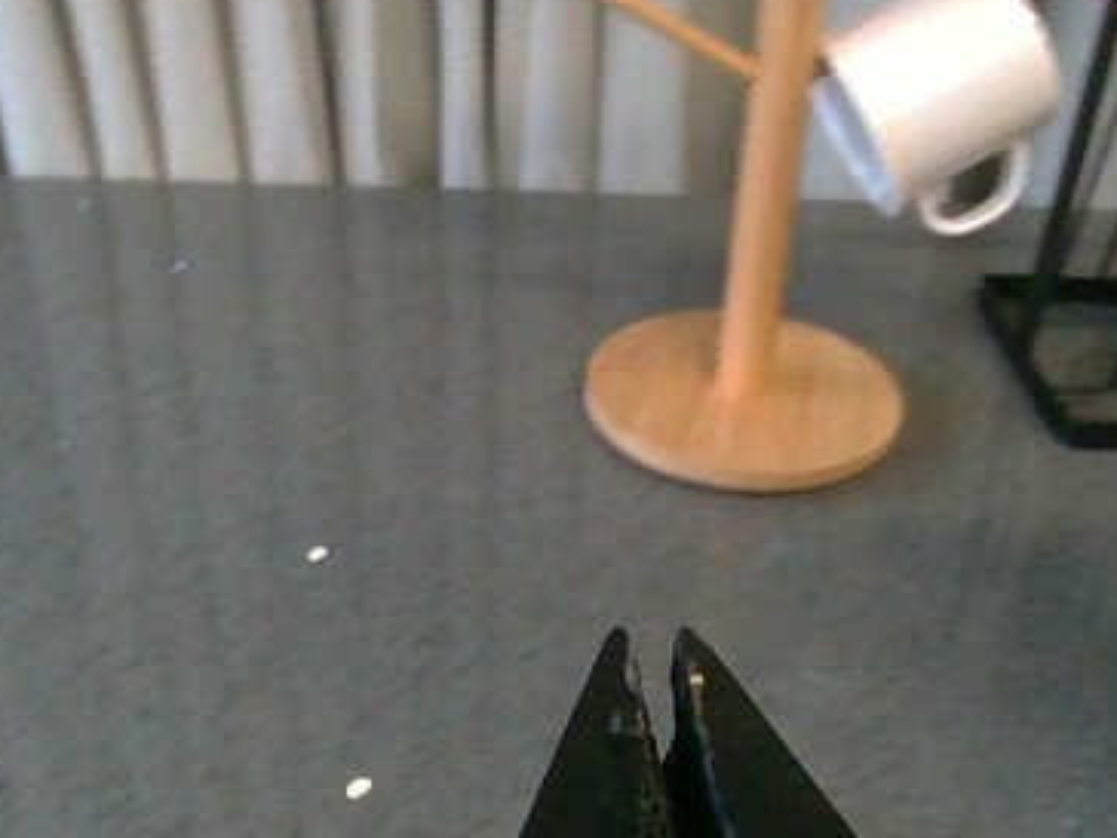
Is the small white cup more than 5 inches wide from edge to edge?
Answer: no
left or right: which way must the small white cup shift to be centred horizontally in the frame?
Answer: left
